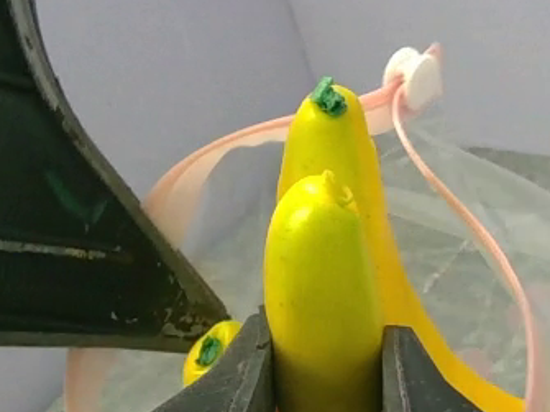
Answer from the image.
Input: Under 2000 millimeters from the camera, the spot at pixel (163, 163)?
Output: yes
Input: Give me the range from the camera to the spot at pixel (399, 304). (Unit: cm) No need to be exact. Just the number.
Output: 15
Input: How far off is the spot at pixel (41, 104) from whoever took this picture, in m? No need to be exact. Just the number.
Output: 0.18
